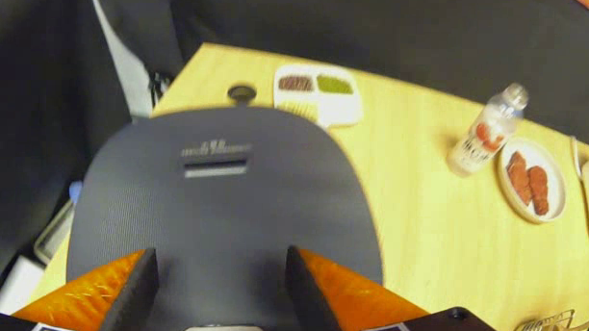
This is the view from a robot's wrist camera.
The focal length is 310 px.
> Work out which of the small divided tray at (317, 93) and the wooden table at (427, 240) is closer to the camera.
wooden table
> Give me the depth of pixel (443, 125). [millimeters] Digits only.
582
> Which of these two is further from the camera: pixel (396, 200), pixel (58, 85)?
pixel (58, 85)
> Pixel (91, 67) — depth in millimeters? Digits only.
781
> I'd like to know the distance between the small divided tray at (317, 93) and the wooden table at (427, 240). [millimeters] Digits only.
365
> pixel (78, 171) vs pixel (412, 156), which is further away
pixel (78, 171)
